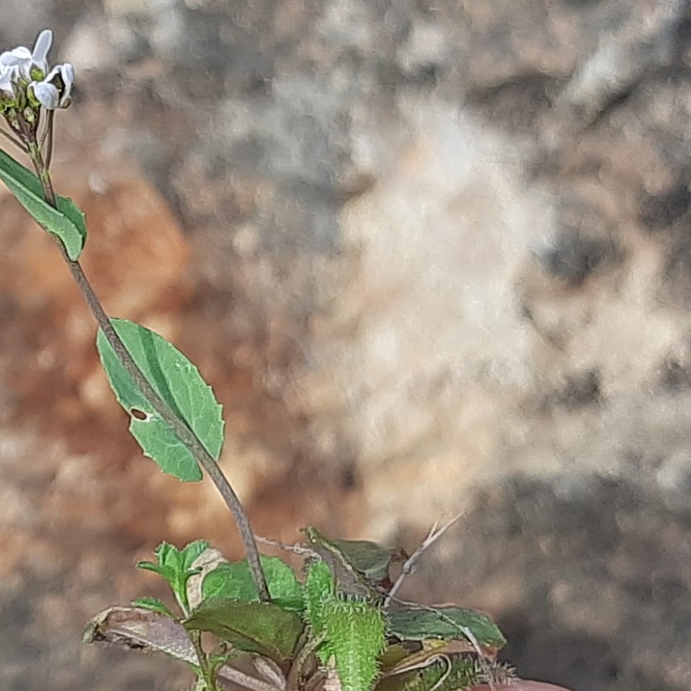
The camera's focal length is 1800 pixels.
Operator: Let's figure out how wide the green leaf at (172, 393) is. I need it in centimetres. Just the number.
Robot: 0.7
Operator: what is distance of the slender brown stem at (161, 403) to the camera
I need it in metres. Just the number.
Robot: 0.144
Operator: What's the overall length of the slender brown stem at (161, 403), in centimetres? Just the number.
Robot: 4.1
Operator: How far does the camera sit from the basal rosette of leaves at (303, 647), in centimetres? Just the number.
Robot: 14.8
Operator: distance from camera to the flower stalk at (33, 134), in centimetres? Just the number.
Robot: 13.2
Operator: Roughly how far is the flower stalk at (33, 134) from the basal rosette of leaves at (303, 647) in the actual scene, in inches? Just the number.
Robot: 1.9
